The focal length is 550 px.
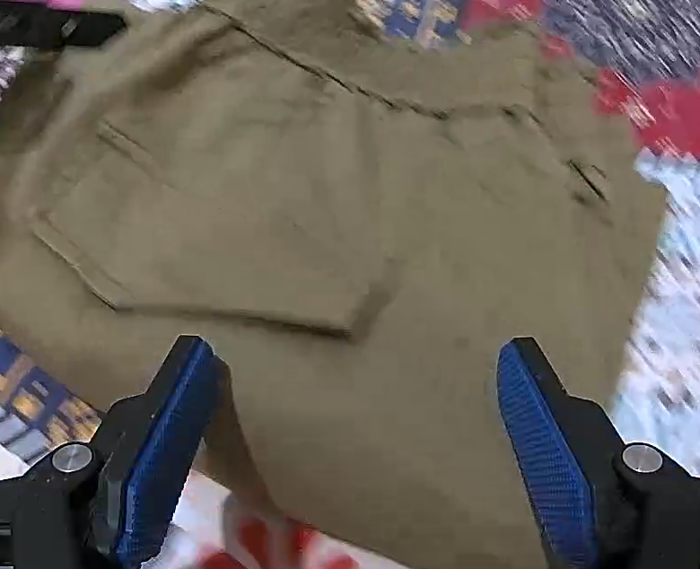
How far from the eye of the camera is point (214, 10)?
197mm

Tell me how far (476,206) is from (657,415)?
8.8 centimetres

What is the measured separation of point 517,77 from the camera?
188 mm

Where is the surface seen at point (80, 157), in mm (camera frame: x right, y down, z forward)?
(-94, -42, 173)

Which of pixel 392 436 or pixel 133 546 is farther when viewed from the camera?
pixel 392 436

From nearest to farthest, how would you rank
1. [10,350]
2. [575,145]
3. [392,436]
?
[392,436]
[10,350]
[575,145]

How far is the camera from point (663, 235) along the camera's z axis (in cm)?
18.3

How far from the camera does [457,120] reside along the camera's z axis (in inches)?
7.19

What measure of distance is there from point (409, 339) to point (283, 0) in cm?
14.8

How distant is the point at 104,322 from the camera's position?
0.144 m

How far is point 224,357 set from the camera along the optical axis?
0.448 ft

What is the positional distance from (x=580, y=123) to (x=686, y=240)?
6.1 centimetres

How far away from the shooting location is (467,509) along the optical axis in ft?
0.401

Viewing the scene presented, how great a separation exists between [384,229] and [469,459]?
0.070 metres

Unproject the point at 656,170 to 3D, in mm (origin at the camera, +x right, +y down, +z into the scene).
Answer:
(128, -44, 203)

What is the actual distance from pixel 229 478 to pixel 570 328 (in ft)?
0.328

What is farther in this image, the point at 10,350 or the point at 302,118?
the point at 302,118

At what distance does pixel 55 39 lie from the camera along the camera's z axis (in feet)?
0.577

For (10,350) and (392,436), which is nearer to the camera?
(392,436)

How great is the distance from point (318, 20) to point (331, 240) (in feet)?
0.341

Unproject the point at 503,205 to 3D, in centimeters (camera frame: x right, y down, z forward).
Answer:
(4.7, -2.4, 16.5)

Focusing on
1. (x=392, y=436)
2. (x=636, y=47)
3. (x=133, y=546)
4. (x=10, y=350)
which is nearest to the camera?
(x=133, y=546)

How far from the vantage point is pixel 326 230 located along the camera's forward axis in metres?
0.160
